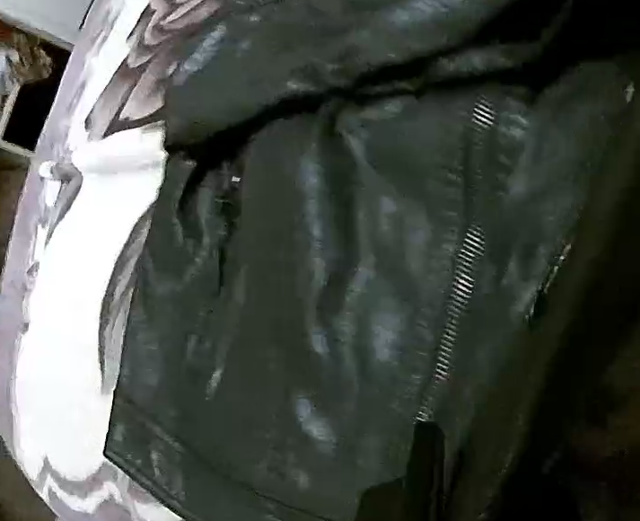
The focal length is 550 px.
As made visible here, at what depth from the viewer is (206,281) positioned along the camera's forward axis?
35.0cm

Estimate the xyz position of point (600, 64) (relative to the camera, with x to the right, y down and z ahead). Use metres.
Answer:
(0.103, -0.077, 0.183)

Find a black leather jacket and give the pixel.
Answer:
[365,221]

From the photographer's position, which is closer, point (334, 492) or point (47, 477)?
point (334, 492)

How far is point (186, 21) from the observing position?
52.2 cm

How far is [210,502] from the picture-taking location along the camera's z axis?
30.6 cm

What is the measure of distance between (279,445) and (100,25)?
0.882 m

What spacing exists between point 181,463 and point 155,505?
0.072 m

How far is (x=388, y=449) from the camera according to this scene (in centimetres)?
22.6

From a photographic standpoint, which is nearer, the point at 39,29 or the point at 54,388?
the point at 54,388

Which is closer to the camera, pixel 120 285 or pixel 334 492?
pixel 334 492

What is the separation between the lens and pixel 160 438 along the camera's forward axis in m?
0.345

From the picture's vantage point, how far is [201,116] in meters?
0.363

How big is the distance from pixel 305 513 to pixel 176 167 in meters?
0.266

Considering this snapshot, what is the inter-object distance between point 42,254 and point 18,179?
1120 mm

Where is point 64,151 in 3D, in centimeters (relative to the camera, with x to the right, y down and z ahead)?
(-38.7, -16.1, 75.7)

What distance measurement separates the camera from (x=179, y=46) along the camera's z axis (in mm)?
507

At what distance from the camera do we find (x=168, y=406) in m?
0.346
